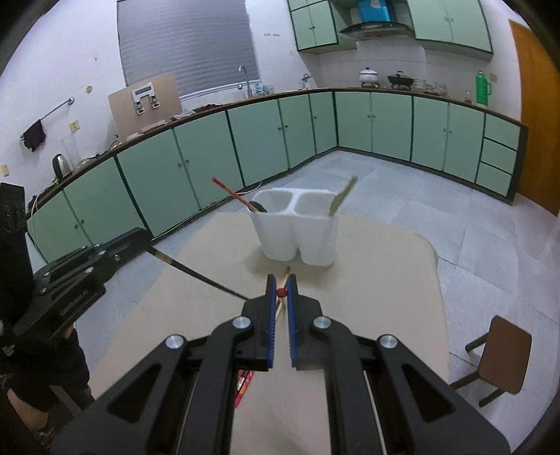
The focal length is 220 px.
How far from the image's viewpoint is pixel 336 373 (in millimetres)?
51

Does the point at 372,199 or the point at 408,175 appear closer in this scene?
the point at 372,199

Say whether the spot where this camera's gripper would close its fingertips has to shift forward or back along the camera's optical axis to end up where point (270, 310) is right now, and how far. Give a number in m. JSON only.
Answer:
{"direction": "back", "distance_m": 0.041}

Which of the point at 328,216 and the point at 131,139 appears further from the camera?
the point at 131,139

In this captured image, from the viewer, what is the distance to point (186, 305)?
360 mm

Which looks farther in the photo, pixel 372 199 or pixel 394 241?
pixel 372 199

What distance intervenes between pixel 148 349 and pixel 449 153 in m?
2.31

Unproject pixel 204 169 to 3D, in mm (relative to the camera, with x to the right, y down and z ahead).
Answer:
(-574, -449, 1497)

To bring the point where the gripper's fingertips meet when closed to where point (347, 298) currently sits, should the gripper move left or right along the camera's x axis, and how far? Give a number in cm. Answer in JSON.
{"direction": "right", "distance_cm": 10.7}

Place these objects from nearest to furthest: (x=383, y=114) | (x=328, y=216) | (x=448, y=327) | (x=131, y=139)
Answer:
(x=328, y=216)
(x=448, y=327)
(x=131, y=139)
(x=383, y=114)

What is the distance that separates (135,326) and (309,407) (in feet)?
1.15

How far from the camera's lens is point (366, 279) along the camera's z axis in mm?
350

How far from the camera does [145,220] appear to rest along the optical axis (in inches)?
52.07

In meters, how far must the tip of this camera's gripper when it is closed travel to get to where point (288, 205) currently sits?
0.23

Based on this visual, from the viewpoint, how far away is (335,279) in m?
0.36

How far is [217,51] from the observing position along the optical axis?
1.54 metres

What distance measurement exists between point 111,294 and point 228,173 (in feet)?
4.22

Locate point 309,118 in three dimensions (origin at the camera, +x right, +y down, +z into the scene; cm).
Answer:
(28.9, -111.9, 196.6)

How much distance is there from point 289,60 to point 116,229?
2.62 meters

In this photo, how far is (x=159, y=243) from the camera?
1443 mm

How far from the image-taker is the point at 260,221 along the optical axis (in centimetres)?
35.4

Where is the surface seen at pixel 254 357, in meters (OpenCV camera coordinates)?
(-0.009, 0.044, 0.063)

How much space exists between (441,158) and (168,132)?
230.0cm

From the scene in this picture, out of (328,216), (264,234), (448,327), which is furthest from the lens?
(448,327)

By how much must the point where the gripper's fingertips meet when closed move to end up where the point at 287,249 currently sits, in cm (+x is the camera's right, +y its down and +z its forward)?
(1.0, 0.0, 26.7)

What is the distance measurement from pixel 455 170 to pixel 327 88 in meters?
1.60

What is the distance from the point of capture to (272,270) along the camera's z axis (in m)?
0.40
